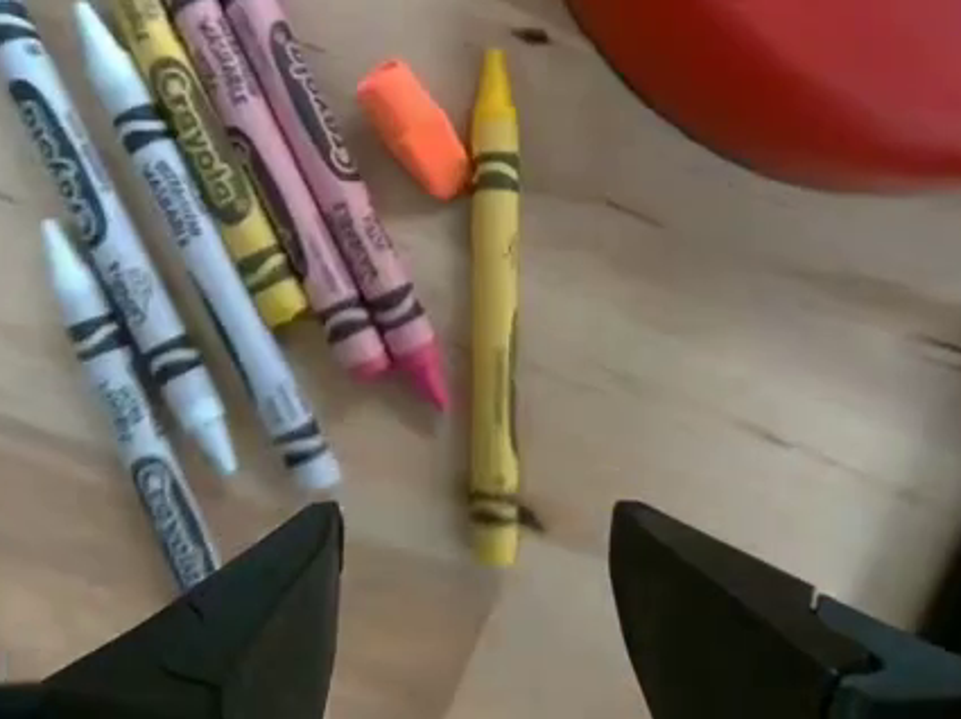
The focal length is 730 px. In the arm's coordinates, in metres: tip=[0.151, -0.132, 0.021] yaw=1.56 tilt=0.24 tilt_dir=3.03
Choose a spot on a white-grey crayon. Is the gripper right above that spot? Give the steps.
White-grey crayon: at (93, 326)
Spot straight below the gripper: (468, 485)
Gap right in the image ≈ -0.065 m
Gap up in the image ≈ 0.030 m
Image right, in the arm's axes = (cos(yaw), sin(yaw)) = (cos(1.56), sin(1.56)) = (0.011, 1.000)
Image up, in the arm's axes = (-sin(yaw), cos(yaw)) = (-1.000, 0.011)
Move = gap right × image right + gap up × image up = -0.065 × (0.011, 1.000) + 0.030 × (-1.000, 0.011) = (-0.031, -0.065) m
New position = tip + move = (0.151, -0.132) + (-0.031, -0.065) = (0.120, -0.197) m
Length of the move = √((-0.031)² + (-0.065)²) = 0.072 m
Lined up (within 0.02 m)? 0.072 ≥ 0.02, so no
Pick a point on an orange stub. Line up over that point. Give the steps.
Orange stub: at (410, 120)
Spot straight below the gripper: (468, 485)
Gap right in the image ≈ -0.011 m
Gap up in the image ≈ 0.065 m
Image right, in the arm's axes = (cos(yaw), sin(yaw)) = (cos(1.56), sin(1.56)) = (0.011, 1.000)
Image up, in the arm's axes = (-sin(yaw), cos(yaw)) = (-1.000, 0.011)
Move = gap right × image right + gap up × image up = -0.011 × (0.011, 1.000) + 0.065 × (-1.000, 0.011) = (-0.065, -0.010) m
New position = tip + move = (0.151, -0.132) + (-0.065, -0.010) = (0.086, -0.142) m
Length of the move = √((-0.065)² + (-0.010)²) = 0.066 m
Lined up before moving (within 0.02 m)? 0.066 ≥ 0.02, so no
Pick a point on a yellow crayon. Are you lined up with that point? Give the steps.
Yellow crayon: at (496, 512)
Spot straight below the gripper: (468, 485)
Gap right in the image ≈ 0.005 m
Gap up in the image ≈ -0.005 m
Image right, in the arm's axes = (cos(yaw), sin(yaw)) = (cos(1.56), sin(1.56)) = (0.011, 1.000)
Image up, in the arm's axes = (-sin(yaw), cos(yaw)) = (-1.000, 0.011)
Move = gap right × image right + gap up × image up = 0.005 × (0.011, 1.000) + (-0.005) × (-1.000, 0.011) = (0.005, 0.005) m
New position = tip + move = (0.151, -0.132) + (0.005, 0.005) = (0.156, -0.127) m
Length of the move = √(0.005² + 0.005²) = 0.007 m
Lined up (within 0.02 m)? 0.007 < 0.02, so yes
